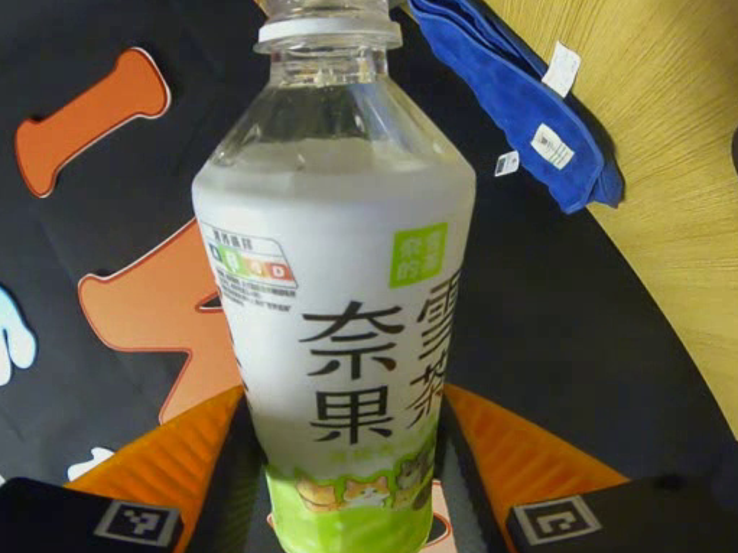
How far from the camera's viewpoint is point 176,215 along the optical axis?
0.566 metres

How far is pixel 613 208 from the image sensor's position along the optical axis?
487 millimetres

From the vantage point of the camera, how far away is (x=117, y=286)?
0.571m

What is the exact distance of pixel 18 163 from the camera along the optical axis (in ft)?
1.857

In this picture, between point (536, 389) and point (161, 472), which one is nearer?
point (161, 472)

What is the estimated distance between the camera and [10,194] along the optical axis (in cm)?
57.8

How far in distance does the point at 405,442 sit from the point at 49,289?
0.688 meters

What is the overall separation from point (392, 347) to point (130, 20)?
2.147ft

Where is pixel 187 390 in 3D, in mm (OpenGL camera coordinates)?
(-238, -183, -572)

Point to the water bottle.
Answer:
(341, 275)

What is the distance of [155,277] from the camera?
0.567 metres

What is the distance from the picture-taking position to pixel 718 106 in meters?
0.237

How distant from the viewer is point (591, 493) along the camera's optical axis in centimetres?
7.6

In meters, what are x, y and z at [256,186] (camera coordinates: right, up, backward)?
(-0.019, 0.017, -0.074)

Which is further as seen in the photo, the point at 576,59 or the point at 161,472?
the point at 576,59

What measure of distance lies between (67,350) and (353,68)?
71.2cm

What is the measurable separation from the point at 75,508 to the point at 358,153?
9.7 cm

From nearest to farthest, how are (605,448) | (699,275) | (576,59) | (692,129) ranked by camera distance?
(692,129)
(576,59)
(699,275)
(605,448)
